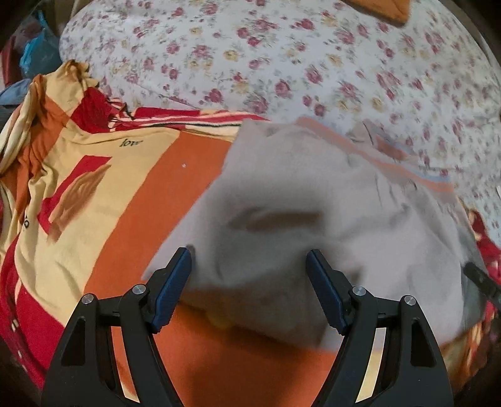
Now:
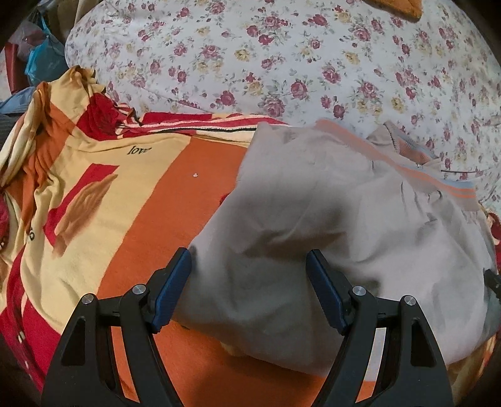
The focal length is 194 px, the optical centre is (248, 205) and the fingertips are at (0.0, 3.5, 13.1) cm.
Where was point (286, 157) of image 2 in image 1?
[269, 151]
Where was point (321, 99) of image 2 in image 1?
[303, 98]
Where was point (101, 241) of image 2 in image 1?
[96, 225]
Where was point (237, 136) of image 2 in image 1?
[223, 131]
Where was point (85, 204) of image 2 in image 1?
[79, 193]
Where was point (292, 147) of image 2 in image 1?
[274, 142]
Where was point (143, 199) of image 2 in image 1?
[135, 187]
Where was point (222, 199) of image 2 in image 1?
[208, 186]
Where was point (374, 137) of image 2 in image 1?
[352, 134]
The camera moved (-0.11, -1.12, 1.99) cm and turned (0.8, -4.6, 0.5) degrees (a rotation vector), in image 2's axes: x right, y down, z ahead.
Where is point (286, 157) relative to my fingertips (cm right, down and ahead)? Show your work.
In image 1: (269, 151)
Lens distortion: small
Corrected for the turn = (269, 151) rotated by (-0.8, 4.6, -0.5) degrees = (284, 153)
Parallax in y = 153 - 157 = -4 px, too small to triangulate
Estimated depth ≈ 16.3 cm
Right of the camera ≈ 3.3 cm
Down from the camera ≈ -4.2 cm
From the fingertips = (right, down, depth) - fingertips = (3.3, -4.2, 16.3) - (0.0, 3.5, 13.1) = (3.3, -7.7, 3.2) cm
If I closed now, would that point be between the fingertips? no
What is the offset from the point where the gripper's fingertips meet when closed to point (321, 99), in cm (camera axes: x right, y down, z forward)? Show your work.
In image 1: (303, 98)
Lens distortion: too large to triangulate
Estimated depth ≈ 24.2 cm
Right of the camera ≈ 11.0 cm
Down from the camera ≈ -15.8 cm
From the fingertips = (right, down, depth) - fingertips = (11.0, -15.8, 24.2) - (0.0, 3.5, 13.1) = (11.0, -19.3, 11.1) cm
If I closed now, would that point be between the fingertips? no
